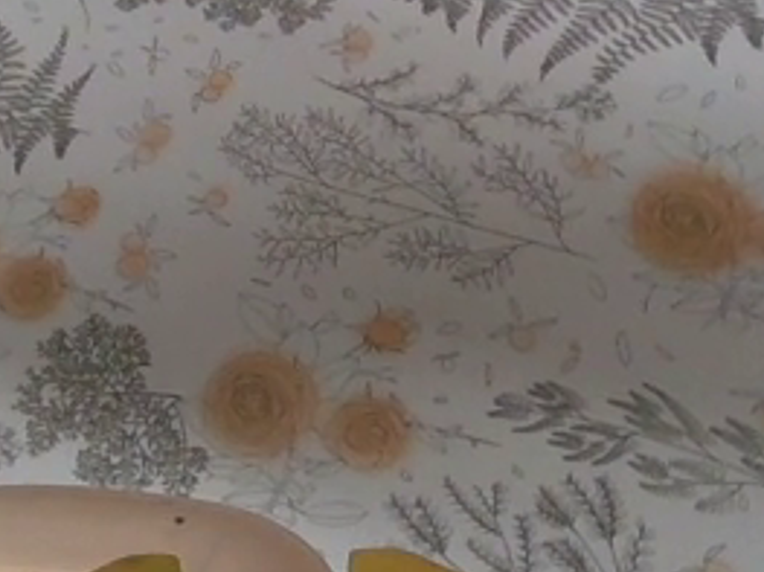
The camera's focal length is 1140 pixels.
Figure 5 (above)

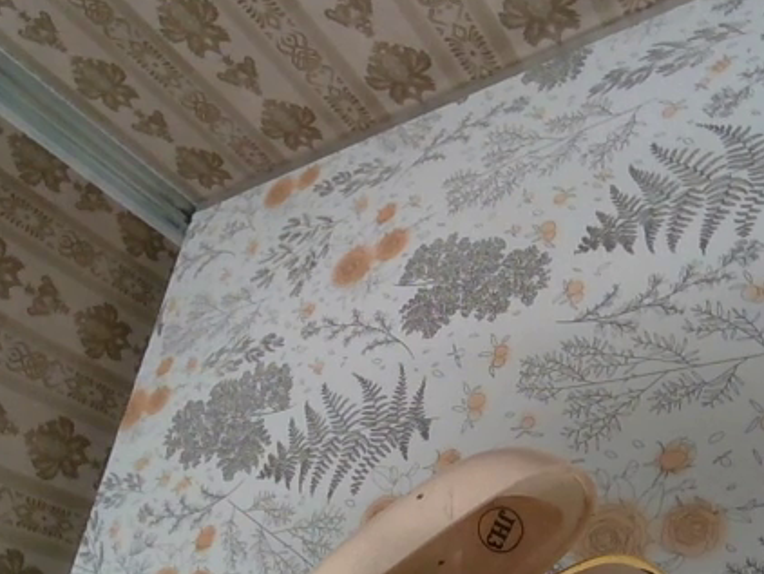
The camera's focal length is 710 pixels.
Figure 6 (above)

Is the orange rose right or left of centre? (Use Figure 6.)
right
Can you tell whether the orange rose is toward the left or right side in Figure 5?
left
